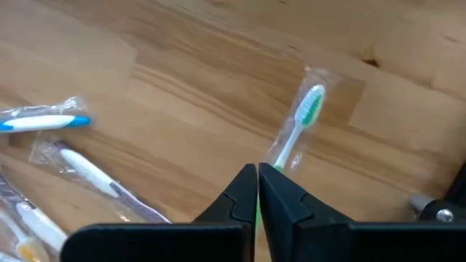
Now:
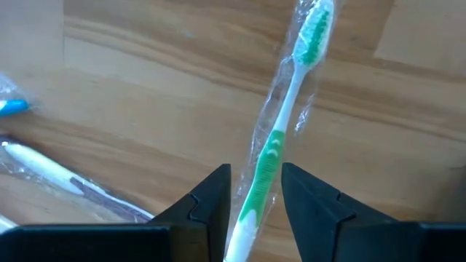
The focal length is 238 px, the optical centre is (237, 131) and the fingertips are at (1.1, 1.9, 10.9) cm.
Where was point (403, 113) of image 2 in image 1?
[363, 164]
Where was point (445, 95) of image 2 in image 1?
[390, 156]
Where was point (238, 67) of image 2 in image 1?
[256, 118]
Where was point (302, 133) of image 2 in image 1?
[295, 170]
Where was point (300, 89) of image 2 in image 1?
[297, 139]
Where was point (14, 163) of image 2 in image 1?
[65, 165]
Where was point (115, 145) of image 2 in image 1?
[150, 161]
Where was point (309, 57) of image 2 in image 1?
[306, 121]
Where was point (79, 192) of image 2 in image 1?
[116, 195]
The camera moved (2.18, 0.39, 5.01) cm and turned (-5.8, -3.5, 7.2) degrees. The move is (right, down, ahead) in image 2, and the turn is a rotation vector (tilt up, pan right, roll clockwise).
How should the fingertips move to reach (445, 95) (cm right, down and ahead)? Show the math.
In image 1: (390, 156)
Lens distortion: small
With the camera's turn undone = (390, 156) rotated by (5.8, 3.5, -7.2) degrees = (412, 111)
Shift in x = 412 − 445 = -33 px
Pixels from centre = 412 − 237 = 175 px
Depth = (focal length × move right − pixels from centre × move ahead) ÷ shift = (238 × 2.18 − 175 × 5.01) ÷ (-33) = (518.84 − 876.75) ÷ (-33) = -357.91 ÷ (-33) = 10.8 cm
Right of the camera ≈ 9.6 cm
Down from the camera ≈ -1.6 cm
From the fingertips = (right, down, depth) − fingertips = (9.6, -1.6, 10.8) − (1.1, 1.9, 10.9) = (8.5, -3.5, -0.1) cm
Between the fingers? no
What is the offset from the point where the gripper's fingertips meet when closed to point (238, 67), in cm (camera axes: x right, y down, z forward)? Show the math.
In image 1: (256, 118)
Lens distortion: small
With the camera's turn undone = (256, 118) rotated by (5.8, 3.5, -7.2) degrees = (268, 90)
Shift in x = 268 − 238 = 30 px
Pixels from centre = 268 − 237 = 31 px
Depth = (focal length × move right − pixels from centre × move ahead) ÷ shift = (238 × 2.18 − 31 × 5.01) ÷ 30 = (518.84 − 155.31) ÷ 30 = 363.53 ÷ 30 = 12.1 cm
Right of the camera = (x − centre x) × depth ÷ focal length = (238 − 237) × 12.1 ÷ 238 = 0.1 cm
Down from the camera = (y − centre y) × depth ÷ focal length = (67 − 131) × 12.1 ÷ 238 = -3.3 cm
From the fingertips = (right, down, depth) − fingertips = (0.1, -3.3, 12.1) − (1.1, 1.9, 10.9) = (-1.0, -5.2, 1.2) cm
Between the fingers? no
